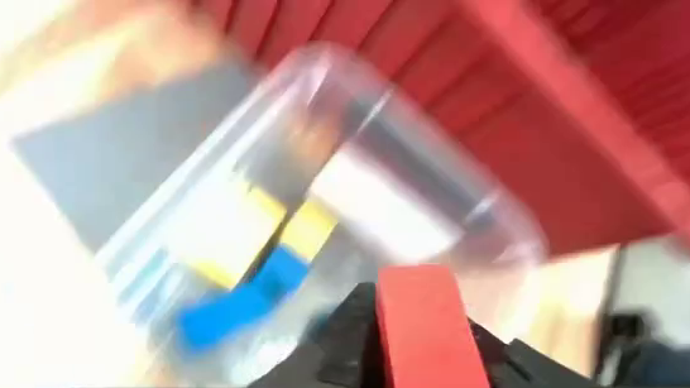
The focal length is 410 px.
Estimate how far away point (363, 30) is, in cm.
27.0
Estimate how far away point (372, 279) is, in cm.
37.5
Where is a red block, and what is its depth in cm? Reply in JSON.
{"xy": [437, 386], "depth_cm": 6.2}
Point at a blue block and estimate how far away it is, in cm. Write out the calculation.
Pixel: (277, 279)
Edges: (265, 295), (295, 255)
Size in pixels = √((295 - 265)² + (295 - 255)²) = 50 px
Real size ≈ 3.7 cm
Distance from the camera = focal length · real size / size in pixels = 410 · 3.7 / 50 = 30.3 cm
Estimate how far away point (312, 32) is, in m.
0.30
